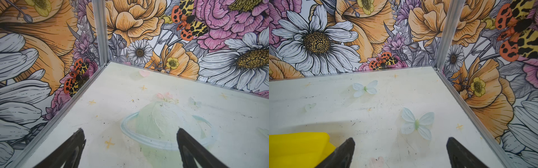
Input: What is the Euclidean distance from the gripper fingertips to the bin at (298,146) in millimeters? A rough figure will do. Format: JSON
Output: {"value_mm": 238}
